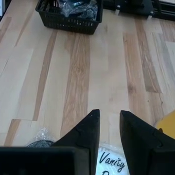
Horizontally, the white sachet located at 110,160 is offset from the gripper to the right.
Counting only the direction the gripper points, the white sachet located at 110,160 is ahead of the jaw tips by 3.8 inches.
In image space, the end effector points at the white sachet located at 110,160 after moving down.
